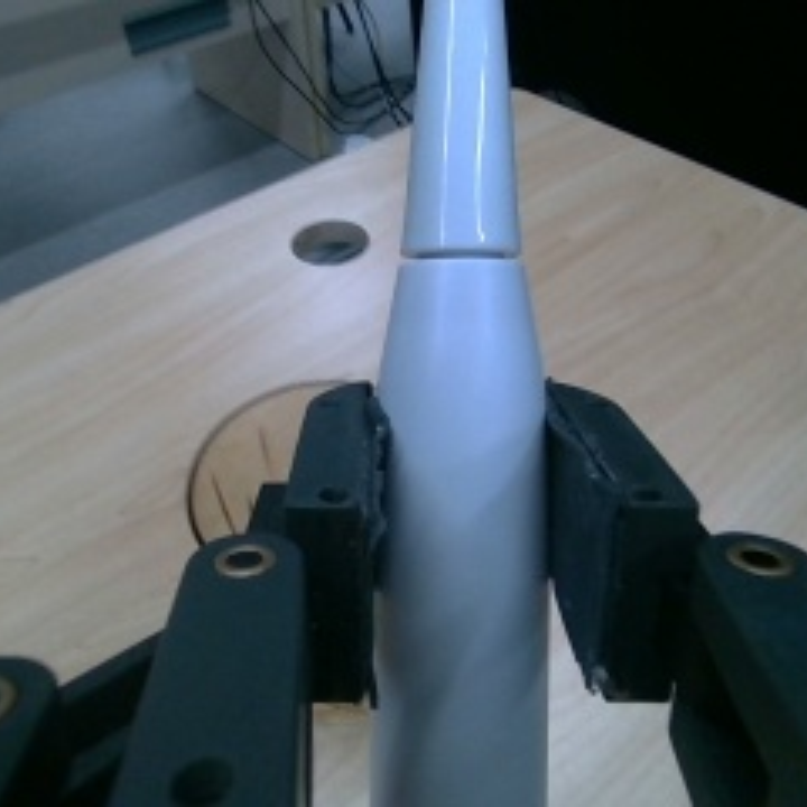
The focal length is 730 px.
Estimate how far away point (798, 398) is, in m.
0.357
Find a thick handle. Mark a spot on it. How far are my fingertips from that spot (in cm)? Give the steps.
Where the fingertips would meet: pixel (442, 452), depth ≈ 11.4 cm
Thick handle: pixel (458, 506), depth ≈ 9.1 cm
Forward = object depth - fingertip depth = 9.1 - 11.4 = -2.3 cm
Right of the fingertips ≈ 0.0 cm
Down from the fingertips ≈ 0.5 cm
Distance = sqrt(forward^2 + right^2 + down^2) = sqrt((-2.3)^2 + 0.0^2 + 0.5^2) = 2.4 cm
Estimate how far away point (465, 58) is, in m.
0.095
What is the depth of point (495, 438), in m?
0.092
